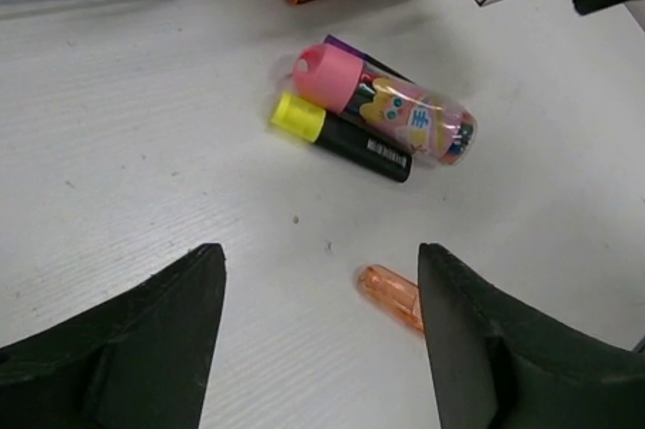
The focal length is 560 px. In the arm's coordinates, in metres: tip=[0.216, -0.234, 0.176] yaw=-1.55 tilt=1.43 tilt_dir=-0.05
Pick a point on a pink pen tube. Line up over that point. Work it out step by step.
Pink pen tube: at (343, 83)
Going straight down, the gripper lands at: (186, 377)
Error right in the picture: about 0.070 m
Error up in the picture: about 0.188 m
Picture right, in the arm's axes = (cos(yaw), sin(yaw)) = (cos(-1.55), sin(-1.55)) = (0.021, -1.000)
Picture up, in the arm's axes = (-sin(yaw), cos(yaw)) = (1.000, 0.021)
Move = error right * picture right + error up * picture up = 0.070 * (0.021, -1.000) + 0.188 * (1.000, 0.021) = (0.189, -0.066) m
Target = tip + move = (0.216, -0.234) + (0.189, -0.066) = (0.405, -0.300) m
Length of the move = sqrt(0.189^2 + (-0.066)^2) = 0.200 m
Lined up already (within 0.02 m)? 0.200 >= 0.02, so no
